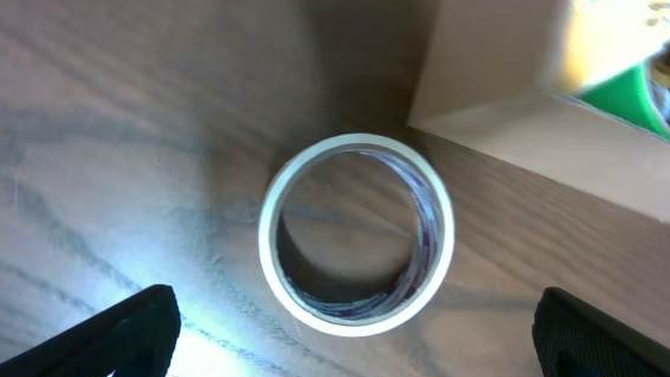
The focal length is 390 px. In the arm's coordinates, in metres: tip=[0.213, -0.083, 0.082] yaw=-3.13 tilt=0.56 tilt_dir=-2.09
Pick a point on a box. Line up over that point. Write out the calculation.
Box: pixel (489, 104)
Spot straight below the gripper: (291, 243)
Gap right in the picture ≈ 0.057 m
Gap up in the picture ≈ 0.057 m
Picture right, in the arm's axes = (cos(yaw), sin(yaw)) = (cos(-3.13), sin(-3.13)) = (-1.000, -0.012)
Picture up, in the arm's axes = (-sin(yaw), cos(yaw)) = (0.012, -1.000)
Move = gap right * picture right + gap up * picture up = 0.057 * (-1.000, -0.012) + 0.057 * (0.012, -1.000) = (-0.056, -0.058) m
Goal = tip + move = (0.213, -0.083) + (-0.056, -0.058) = (0.157, -0.141) m
Length of the move = sqrt((-0.056)^2 + (-0.058)^2) = 0.081 m
Lined up already (within 0.02 m)? 0.081 >= 0.02, so no
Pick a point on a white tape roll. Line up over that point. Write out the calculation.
White tape roll: pixel (365, 317)
Spot straight below the gripper: (291, 243)
Gap right in the picture ≈ 0.032 m
Gap up in the picture ≈ -0.032 m
Picture right, in the arm's axes = (cos(yaw), sin(yaw)) = (cos(-3.13), sin(-3.13)) = (-1.000, -0.012)
Picture up, in the arm's axes = (-sin(yaw), cos(yaw)) = (0.012, -1.000)
Move = gap right * picture right + gap up * picture up = 0.032 * (-1.000, -0.012) + (-0.032) * (0.012, -1.000) = (-0.032, 0.032) m
Goal = tip + move = (0.213, -0.083) + (-0.032, 0.032) = (0.181, -0.051) m
Length of the move = sqrt((-0.032)^2 + 0.032^2) = 0.045 m
Lined up already (within 0.02 m)? 0.045 >= 0.02, so no
